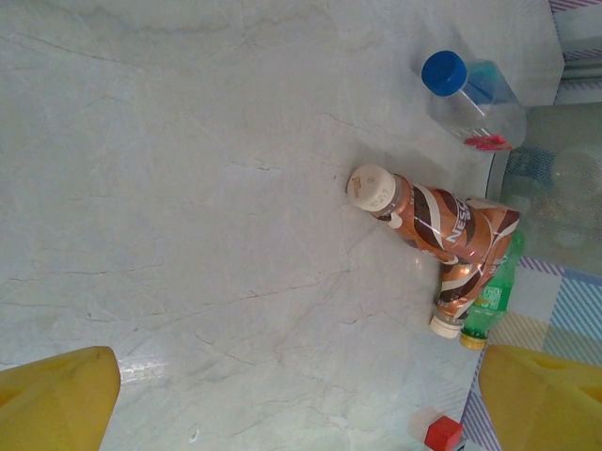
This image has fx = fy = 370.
How wide is the white cap at pixel (371, 185) where the fingers would close on it?
(A) 3 cm
(B) 6 cm
A
Find which of the white cap at pixel (371, 185) and the blue-capped bottle at pixel (475, 105) lies farther from the camera.
(A) the white cap
(B) the blue-capped bottle
B
Can I get the width of the blue cap at pixel (444, 69)?
(A) 5 cm
(B) 2 cm
(C) 3 cm
C
Tell me the distance from the camera to the blue cap at pixel (444, 69).
(A) 14 cm
(B) 28 cm
B
